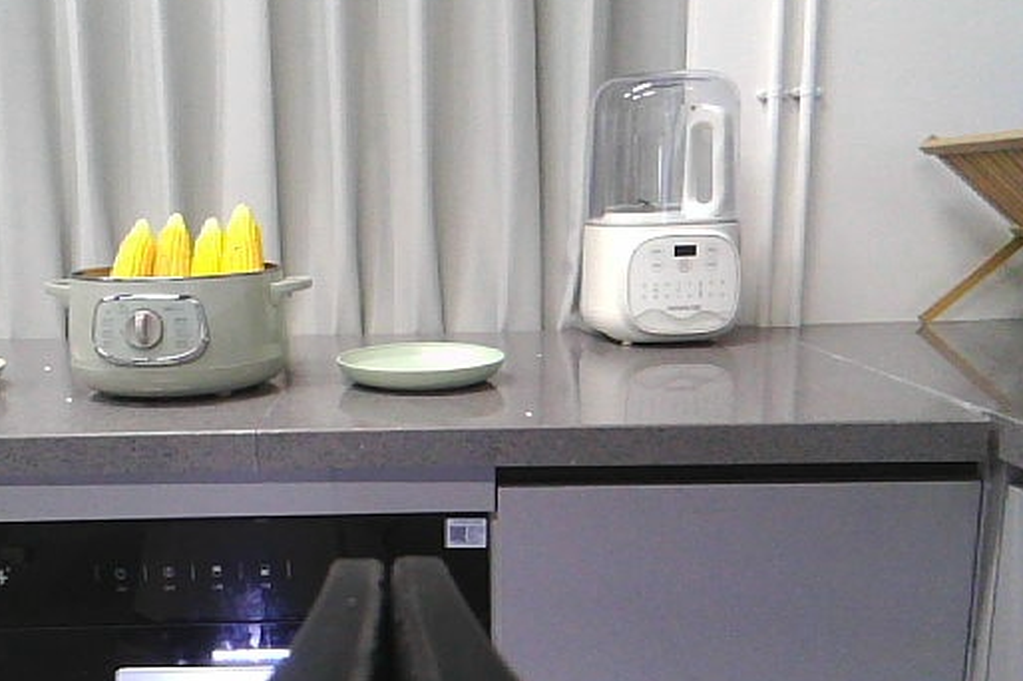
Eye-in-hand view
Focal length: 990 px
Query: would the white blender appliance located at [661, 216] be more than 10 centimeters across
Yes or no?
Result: yes
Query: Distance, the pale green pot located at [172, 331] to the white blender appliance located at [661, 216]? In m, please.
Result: My estimate is 0.692 meters.
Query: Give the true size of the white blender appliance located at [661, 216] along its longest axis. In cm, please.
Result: Somewhere around 35.5 centimeters.
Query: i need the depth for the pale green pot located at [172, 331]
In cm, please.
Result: Maybe 100.8 centimeters.
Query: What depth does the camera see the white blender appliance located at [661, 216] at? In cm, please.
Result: It's roughly 133.5 centimeters from the lens.
